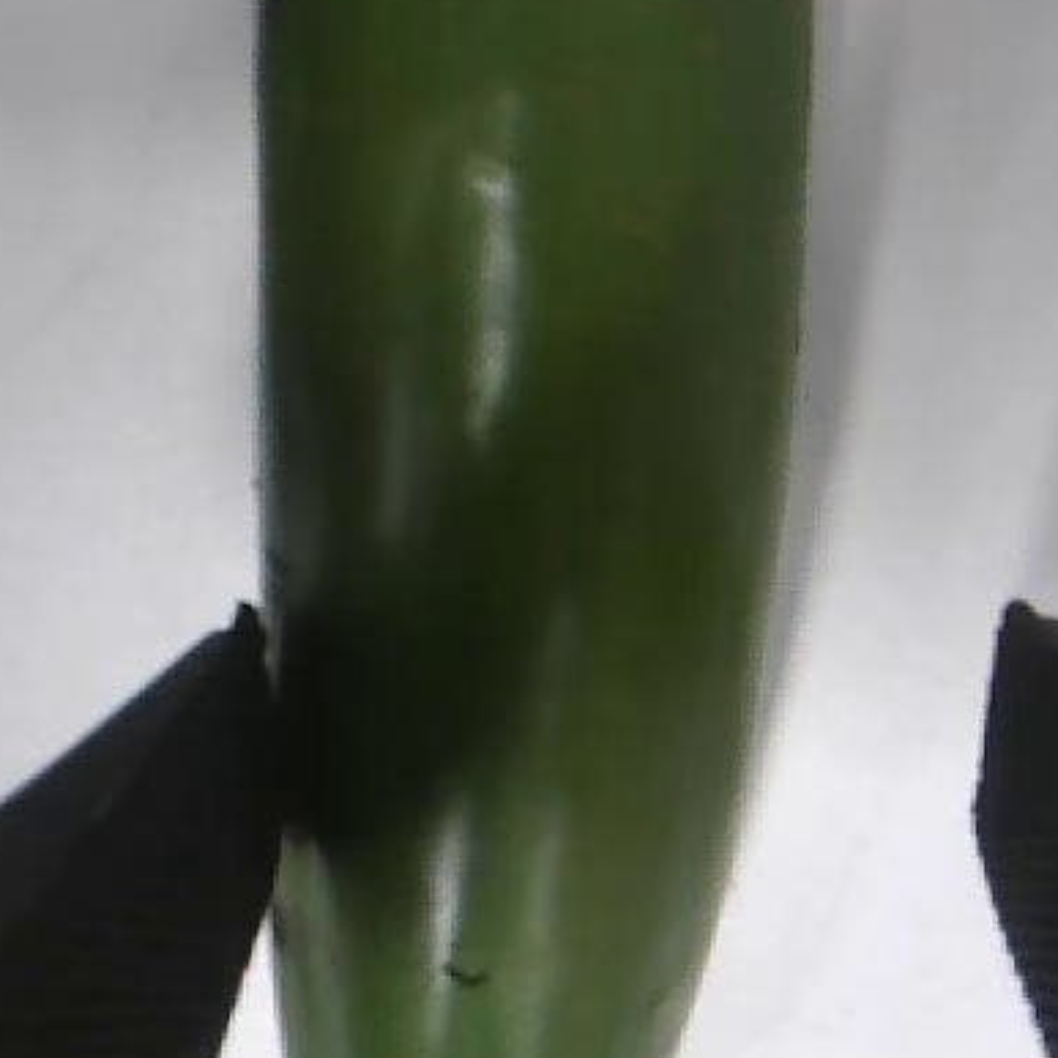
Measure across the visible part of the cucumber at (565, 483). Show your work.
True span ≈ 4.4 cm
Opposite edges: (266, 483), (783, 483)
Span in pixels = 783 - 266 = 517 px
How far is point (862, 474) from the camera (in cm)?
14.2
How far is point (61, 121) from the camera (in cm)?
14.4
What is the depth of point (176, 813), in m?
0.095
